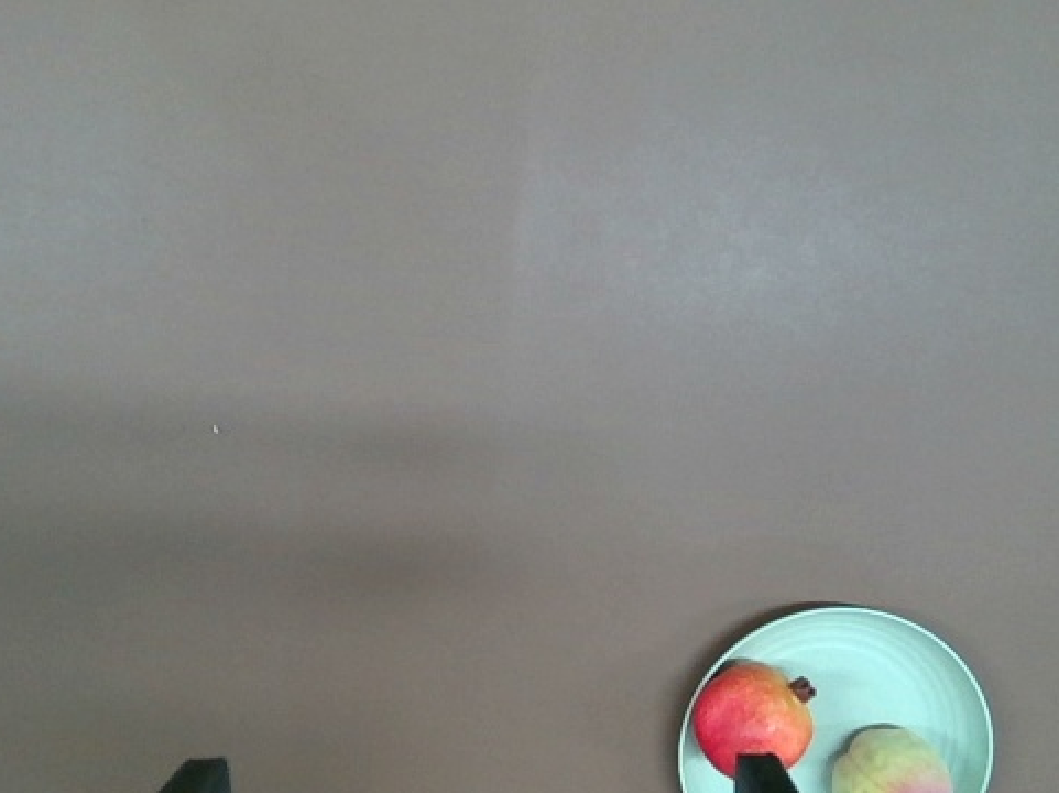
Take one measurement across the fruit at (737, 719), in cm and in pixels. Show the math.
Physical size ≈ 7.9 cm
Edge pixels: (692, 719), (811, 719)
Size in the image = 811 - 692 = 119 px
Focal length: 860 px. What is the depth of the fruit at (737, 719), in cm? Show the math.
Distance = focal length * physical size / size in the image = 860 * 7.9 / 119 = 57.1 cm
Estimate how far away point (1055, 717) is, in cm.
62.6
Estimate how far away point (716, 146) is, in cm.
57.1
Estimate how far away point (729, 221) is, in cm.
57.8
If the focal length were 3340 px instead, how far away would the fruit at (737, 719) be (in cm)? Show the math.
Distance = focal length * physical size / size in the image = 3340 * 7.9 / 119 = 221.7 cm
